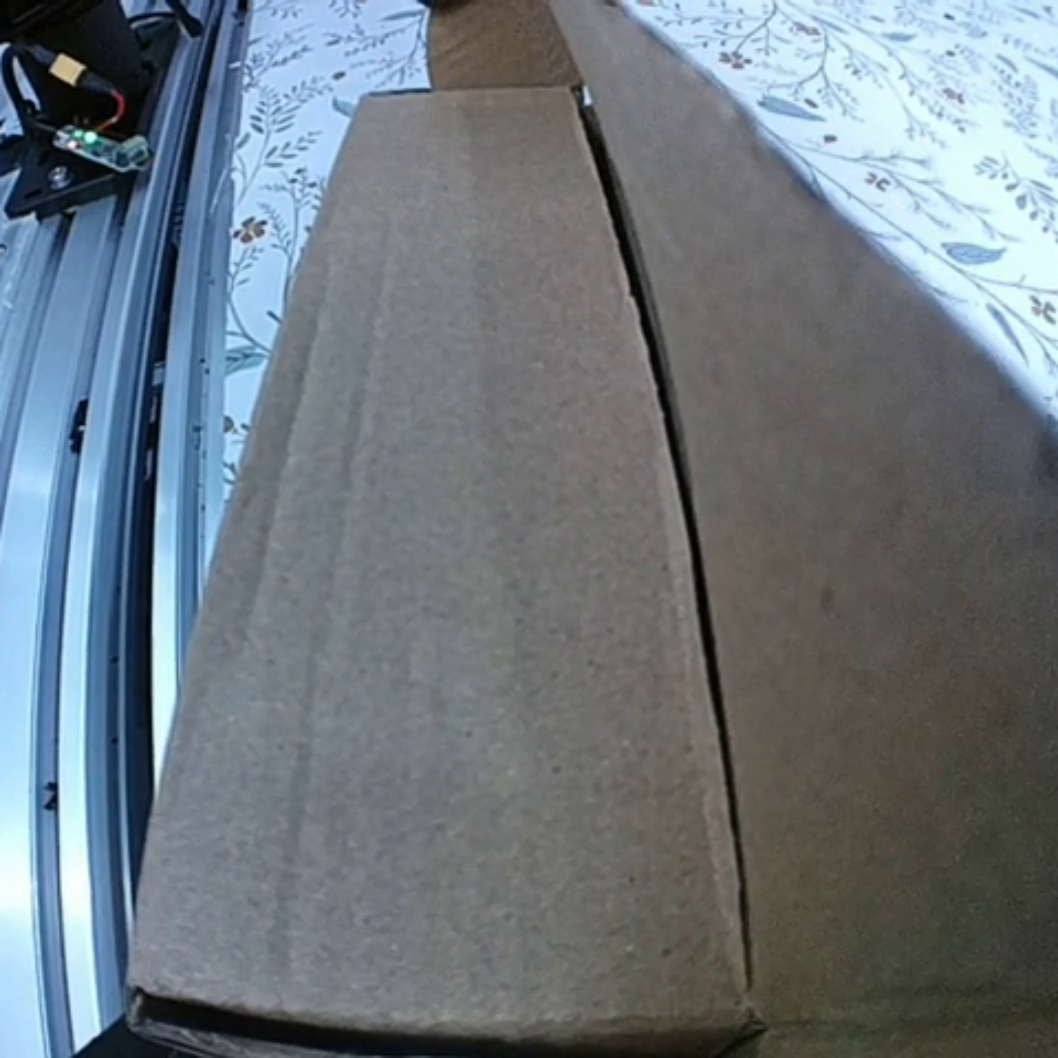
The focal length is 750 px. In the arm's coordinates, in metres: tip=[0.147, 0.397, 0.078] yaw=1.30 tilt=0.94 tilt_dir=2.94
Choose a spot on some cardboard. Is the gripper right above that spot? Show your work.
Cardboard: at (439, 832)
Going straight down, the gripper lands at: (459, 911)
Offset right in the image ≈ 0.003 m
Offset up in the image ≈ 0.007 m
Image right, in the arm's axes = (cos(yaw), sin(yaw)) = (cos(1.30), sin(1.30)) = (0.267, 0.964)
Image up, in the arm's axes = (-sin(yaw), cos(yaw)) = (-0.964, 0.267)
Move = offset right × image right + offset up × image up = 0.003 × (0.267, 0.964) + 0.007 × (-0.964, 0.267) = (-0.006, 0.005) m
Goal = tip + move = (0.147, 0.397) + (-0.006, 0.005) = (0.141, 0.402) m
Length of the move = √((-0.006)² + 0.005²) = 0.008 m
Lined up (within 0.02 m)? 0.008 < 0.02, so yes
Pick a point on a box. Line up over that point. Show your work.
Box: at (671, 677)
Going straight down, the gripper lands at: (459, 911)
Offset right in the image ≈ 0.024 m
Offset up in the image ≈ 0.020 m
Image right, in the arm's axes = (cos(yaw), sin(yaw)) = (cos(1.30), sin(1.30)) = (0.267, 0.964)
Image up, in the arm's axes = (-sin(yaw), cos(yaw)) = (-0.964, 0.267)
Move = offset right × image right + offset up × image up = 0.024 × (0.267, 0.964) + 0.020 × (-0.964, 0.267) = (-0.013, 0.028) m
Goal = tip + move = (0.147, 0.397) + (-0.013, 0.028) = (0.134, 0.425) m
Length of the move = √((-0.013)² + 0.028²) = 0.031 m
Lined up before moving (within 0.02 m)? 0.031 ≥ 0.02, so no
